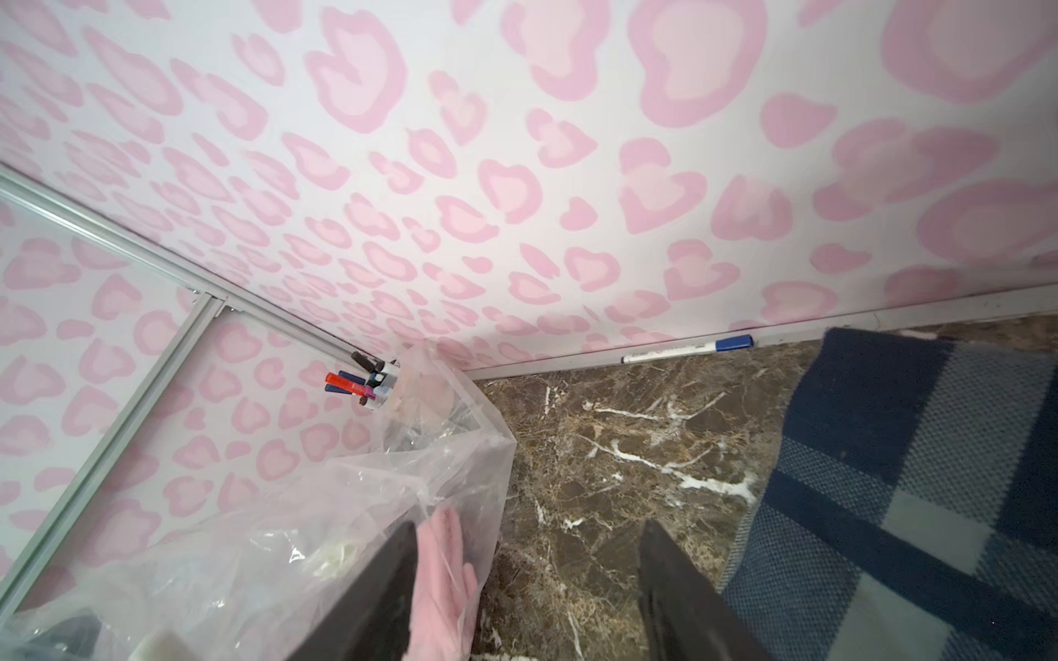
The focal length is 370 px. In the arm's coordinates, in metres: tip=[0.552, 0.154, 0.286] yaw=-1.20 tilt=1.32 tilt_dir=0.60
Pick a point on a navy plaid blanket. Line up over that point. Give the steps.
Navy plaid blanket: at (898, 558)
Spot straight below the gripper: (770, 636)
Error right in the picture ≈ 0.070 m
Error up in the picture ≈ 0.022 m
Picture right, in the arm's axes = (cos(yaw), sin(yaw)) = (cos(-1.20), sin(-1.20)) = (0.362, -0.932)
Picture up, in the arm's axes = (-sin(yaw), cos(yaw)) = (0.932, 0.362)
Move = error right × picture right + error up × picture up = 0.070 × (0.362, -0.932) + 0.022 × (0.932, 0.362) = (0.046, -0.057) m
Target = tip + move = (0.552, 0.154) + (0.046, -0.057) = (0.598, 0.097) m
Length of the move = √(0.046² + (-0.057)²) = 0.073 m
Lined up before the move (within 0.02 m)? 0.073 ≥ 0.02, so no
